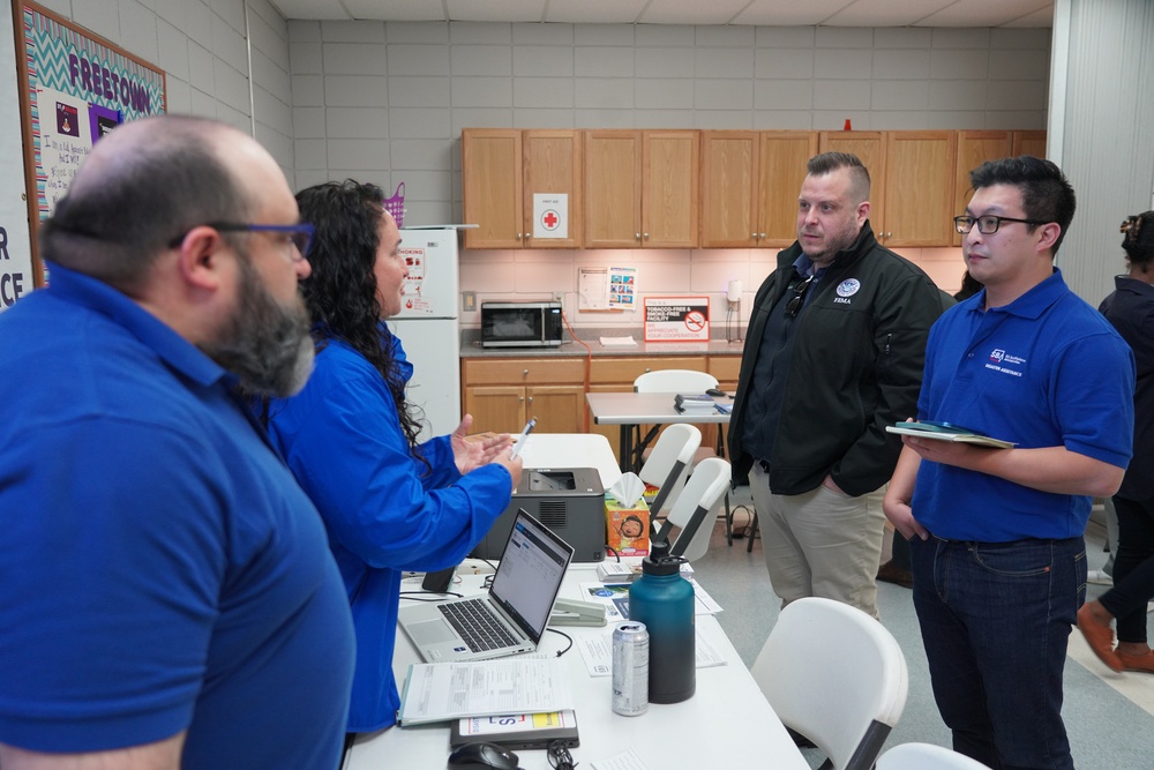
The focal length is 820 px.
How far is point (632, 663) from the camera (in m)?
1.36
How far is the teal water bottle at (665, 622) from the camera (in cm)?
139.6
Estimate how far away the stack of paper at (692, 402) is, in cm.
410.5
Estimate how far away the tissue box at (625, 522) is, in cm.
216.2
